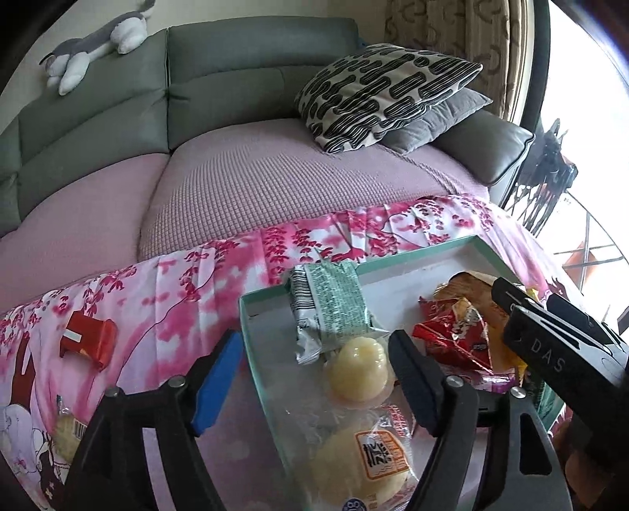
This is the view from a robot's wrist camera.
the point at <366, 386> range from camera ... 12.8 cm
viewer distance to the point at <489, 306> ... 15.9 cm
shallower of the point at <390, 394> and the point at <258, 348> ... The point at <390, 394>
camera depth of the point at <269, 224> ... 31.1 cm
